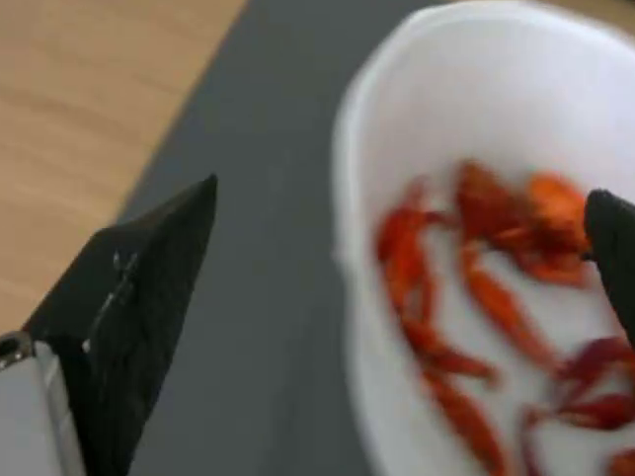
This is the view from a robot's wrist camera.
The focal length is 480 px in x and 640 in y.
Of the spot at pixel <396, 366> and the spot at pixel <439, 39>, the one nearer the lens is the spot at pixel <396, 366>.
The distance from the red shells at <502, 314> to the spot at pixel <56, 41> is 309 millimeters.
Of the spot at pixel <593, 310> and the spot at pixel <248, 475>, the one with the larger depth is the spot at pixel <593, 310>.
The z-distance from the camera to the red shells at <502, 314> is 246 millimeters.
From where the picture was taken, the spot at pixel <561, 406> is about 230 millimeters away.
As far as I can tell, the spot at pixel <56, 41> is 329 millimeters from the camera.
